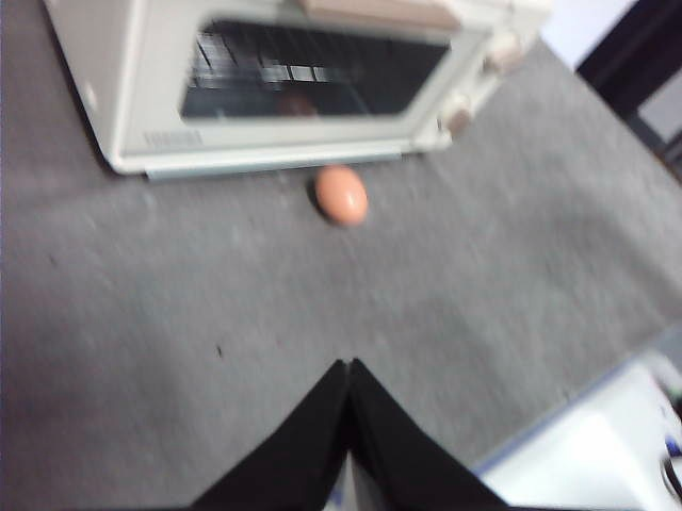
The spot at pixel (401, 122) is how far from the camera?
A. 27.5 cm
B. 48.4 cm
B
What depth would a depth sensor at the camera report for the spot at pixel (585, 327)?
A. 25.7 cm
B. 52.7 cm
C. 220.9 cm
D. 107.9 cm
B
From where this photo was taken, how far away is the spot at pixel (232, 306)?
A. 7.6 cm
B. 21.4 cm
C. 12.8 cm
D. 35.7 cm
D
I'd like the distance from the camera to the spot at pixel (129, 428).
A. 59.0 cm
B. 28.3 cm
B
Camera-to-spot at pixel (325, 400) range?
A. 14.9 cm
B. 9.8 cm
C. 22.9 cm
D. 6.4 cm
B
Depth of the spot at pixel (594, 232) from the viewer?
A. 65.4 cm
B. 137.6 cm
A
